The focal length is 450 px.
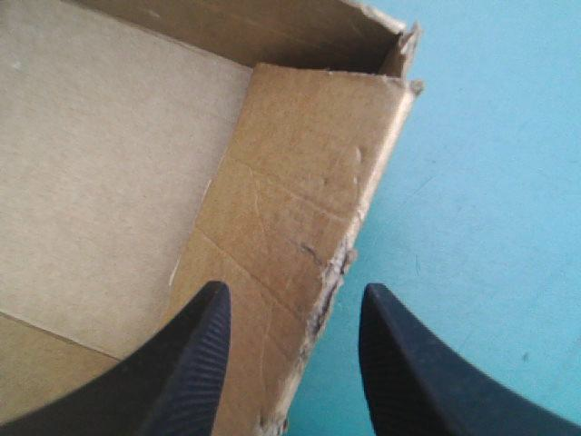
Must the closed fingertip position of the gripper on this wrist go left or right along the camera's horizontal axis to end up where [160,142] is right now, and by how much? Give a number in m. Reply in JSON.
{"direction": "left", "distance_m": 0.073}

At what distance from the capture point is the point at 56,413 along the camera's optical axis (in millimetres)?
62

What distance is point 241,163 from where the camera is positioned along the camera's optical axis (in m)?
0.215

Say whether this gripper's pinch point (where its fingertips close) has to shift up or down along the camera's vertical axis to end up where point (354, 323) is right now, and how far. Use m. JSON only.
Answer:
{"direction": "down", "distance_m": 0.039}

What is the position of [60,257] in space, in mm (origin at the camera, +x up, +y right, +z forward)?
(-34, -129, 254)

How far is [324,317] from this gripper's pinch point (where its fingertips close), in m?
0.024

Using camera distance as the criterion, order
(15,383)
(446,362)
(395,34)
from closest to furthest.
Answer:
(446,362), (395,34), (15,383)

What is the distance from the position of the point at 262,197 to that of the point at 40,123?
0.482ft

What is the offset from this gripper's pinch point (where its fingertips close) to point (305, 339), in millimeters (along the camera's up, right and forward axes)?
(-13, 4, 20)

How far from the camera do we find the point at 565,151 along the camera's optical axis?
240 mm

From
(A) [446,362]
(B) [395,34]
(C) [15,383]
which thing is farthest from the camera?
(C) [15,383]

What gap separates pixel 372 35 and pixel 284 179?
6.2 centimetres

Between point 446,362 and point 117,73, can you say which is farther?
point 117,73

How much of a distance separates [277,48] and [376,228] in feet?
0.360

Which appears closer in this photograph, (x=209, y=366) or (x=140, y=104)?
(x=209, y=366)

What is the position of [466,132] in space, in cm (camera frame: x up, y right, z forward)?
(3.5, 9.5, 24.3)

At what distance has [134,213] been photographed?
0.252m

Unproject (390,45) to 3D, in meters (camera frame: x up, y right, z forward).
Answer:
(0.054, 0.036, 0.161)

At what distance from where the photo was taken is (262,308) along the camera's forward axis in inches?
6.44

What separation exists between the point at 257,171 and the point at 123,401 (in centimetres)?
13.8

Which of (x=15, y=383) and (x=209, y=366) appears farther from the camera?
(x=15, y=383)

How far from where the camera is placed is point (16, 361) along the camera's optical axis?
0.735ft

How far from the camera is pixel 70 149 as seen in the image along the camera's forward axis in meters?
0.251

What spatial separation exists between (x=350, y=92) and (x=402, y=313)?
8.4cm

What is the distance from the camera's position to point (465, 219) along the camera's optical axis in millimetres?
246

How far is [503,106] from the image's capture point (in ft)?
0.791

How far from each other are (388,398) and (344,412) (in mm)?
178
